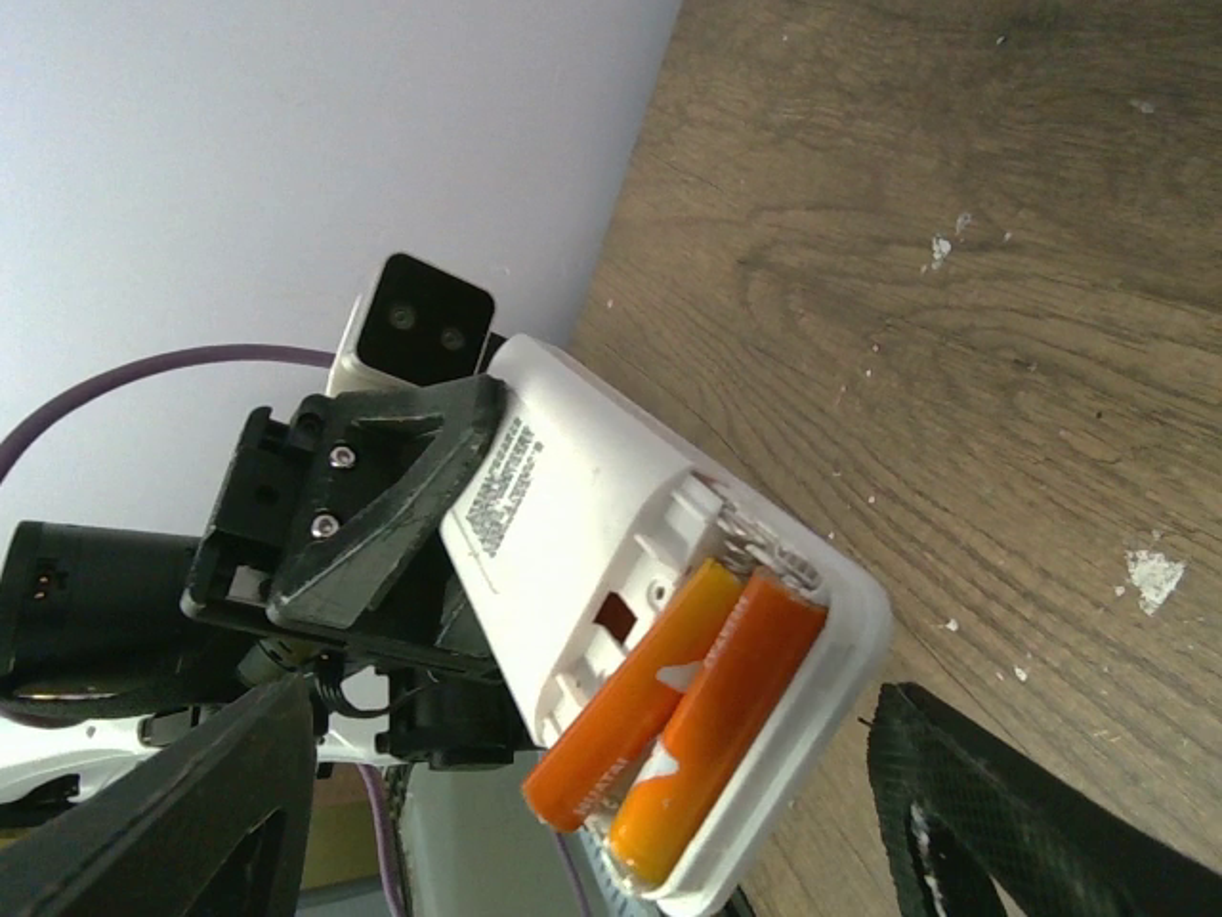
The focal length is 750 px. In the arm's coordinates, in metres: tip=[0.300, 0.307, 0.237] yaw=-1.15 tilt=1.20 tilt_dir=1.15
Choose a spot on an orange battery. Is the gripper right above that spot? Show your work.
Orange battery: pixel (634, 705)
Where the gripper would land: (639, 727)
Offset right in the image ≈ -0.001 m
Offset up in the image ≈ 0.003 m
Image right, in the arm's axes = (cos(yaw), sin(yaw)) = (cos(-1.15), sin(-1.15)) = (0.408, -0.913)
Image up, in the arm's axes = (-sin(yaw), cos(yaw)) = (0.913, 0.408)
Move = offset right × image right + offset up × image up = -0.001 × (0.408, -0.913) + 0.003 × (0.913, 0.408) = (0.002, 0.002) m
New position = tip + move = (0.300, 0.307) + (0.002, 0.002) = (0.302, 0.309) m
Distance to move = √(0.002² + 0.002²) = 0.003 m
Lined up (within 0.02 m)? 0.003 < 0.02, so yes
